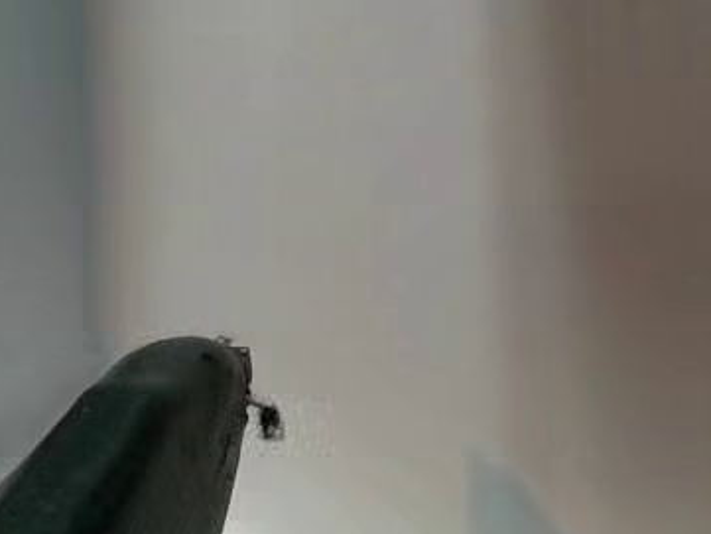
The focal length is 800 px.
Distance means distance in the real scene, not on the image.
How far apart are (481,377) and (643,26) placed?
60 millimetres

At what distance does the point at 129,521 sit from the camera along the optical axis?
0.068m

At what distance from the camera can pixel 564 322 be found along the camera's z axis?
0.117 metres

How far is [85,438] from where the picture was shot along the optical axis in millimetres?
72

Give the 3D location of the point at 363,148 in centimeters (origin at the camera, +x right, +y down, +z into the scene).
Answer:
(0.2, -2.0, 14.0)

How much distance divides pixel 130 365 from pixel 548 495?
0.238 feet

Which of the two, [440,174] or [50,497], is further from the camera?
[440,174]

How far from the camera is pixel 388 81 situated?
0.131 metres

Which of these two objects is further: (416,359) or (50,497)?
(416,359)

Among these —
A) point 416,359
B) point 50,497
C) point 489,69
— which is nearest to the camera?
point 50,497

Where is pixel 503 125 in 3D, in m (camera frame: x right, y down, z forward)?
(0.022, -0.021, 0.117)

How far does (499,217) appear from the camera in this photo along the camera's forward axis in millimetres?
121

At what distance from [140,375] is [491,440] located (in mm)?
68

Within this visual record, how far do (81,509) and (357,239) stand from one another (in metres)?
0.087

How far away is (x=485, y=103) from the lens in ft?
0.386

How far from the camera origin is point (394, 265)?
139mm

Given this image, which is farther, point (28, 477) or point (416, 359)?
point (416, 359)

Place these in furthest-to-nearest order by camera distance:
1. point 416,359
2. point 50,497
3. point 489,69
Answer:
point 416,359 > point 489,69 > point 50,497

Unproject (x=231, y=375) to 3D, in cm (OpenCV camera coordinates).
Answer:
(-1.4, 1.3, 9.5)

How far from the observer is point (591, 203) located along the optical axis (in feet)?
0.359

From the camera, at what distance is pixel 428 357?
0.138 meters

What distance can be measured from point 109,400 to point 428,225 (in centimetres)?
6.7
